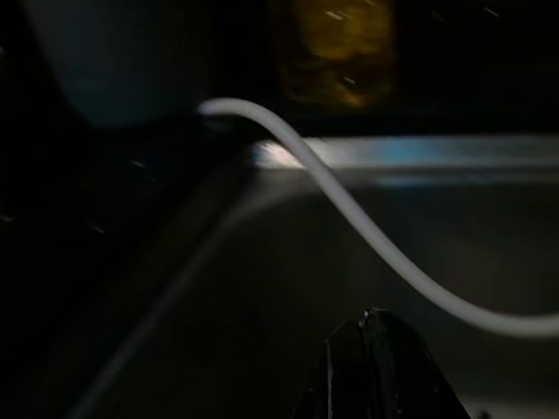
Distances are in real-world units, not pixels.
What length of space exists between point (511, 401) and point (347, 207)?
18.0 cm

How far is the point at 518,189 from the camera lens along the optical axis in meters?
0.334

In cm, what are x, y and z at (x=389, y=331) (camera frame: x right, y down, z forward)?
(1.8, 2.0, 9.4)

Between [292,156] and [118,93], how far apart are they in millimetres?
120

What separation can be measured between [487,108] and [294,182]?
13.0cm

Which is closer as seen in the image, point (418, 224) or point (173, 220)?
point (173, 220)

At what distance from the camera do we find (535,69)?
39.1cm

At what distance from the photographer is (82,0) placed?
1.186 feet

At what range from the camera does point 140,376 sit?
24.9 centimetres

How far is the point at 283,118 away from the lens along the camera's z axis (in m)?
0.399

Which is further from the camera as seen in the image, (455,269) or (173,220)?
(455,269)

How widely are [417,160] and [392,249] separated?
5.8 centimetres

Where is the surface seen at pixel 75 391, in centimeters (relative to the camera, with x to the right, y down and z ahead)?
(-7.7, 6.9, 21.8)

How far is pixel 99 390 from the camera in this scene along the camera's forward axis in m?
0.226

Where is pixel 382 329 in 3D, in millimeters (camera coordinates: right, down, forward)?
(17, 20, 94)

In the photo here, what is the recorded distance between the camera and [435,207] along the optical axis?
35.1 centimetres

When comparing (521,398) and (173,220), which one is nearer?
(173,220)

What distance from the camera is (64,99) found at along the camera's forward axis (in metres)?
0.407

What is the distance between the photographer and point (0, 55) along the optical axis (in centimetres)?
33.9

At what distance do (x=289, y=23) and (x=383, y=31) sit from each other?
0.219ft

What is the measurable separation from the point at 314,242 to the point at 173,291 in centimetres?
10.7
